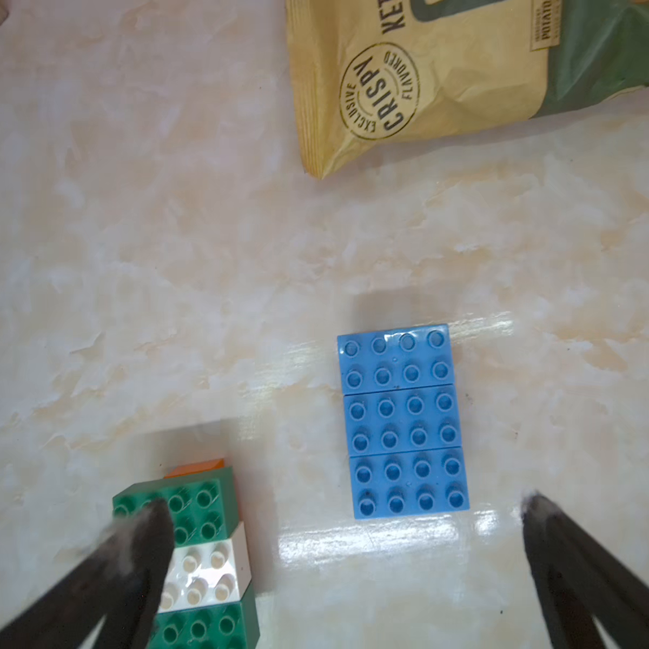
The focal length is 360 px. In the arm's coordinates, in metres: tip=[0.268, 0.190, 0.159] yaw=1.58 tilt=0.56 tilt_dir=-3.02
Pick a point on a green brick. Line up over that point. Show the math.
Green brick: pixel (202, 494)
Going straight down, the gripper lands at: (356, 433)
Gap right in the picture ≈ -0.086 m
Gap up in the picture ≈ -0.033 m
Picture right, in the arm's axes = (cos(yaw), sin(yaw)) = (cos(1.58), sin(1.58)) = (-0.009, 1.000)
Picture up, in the arm's axes = (-sin(yaw), cos(yaw)) = (-1.000, -0.009)
Move = gap right × picture right + gap up × picture up = -0.086 × (-0.009, 1.000) + (-0.033) × (-1.000, -0.009) = (0.034, -0.086) m
Target = tip + move = (0.268, 0.190) + (0.034, -0.086) = (0.302, 0.104) m
Length of the move = √(0.034² + (-0.086)²) = 0.092 m
Lined up before the move (within 0.02 m)? 0.092 ≥ 0.02, so no
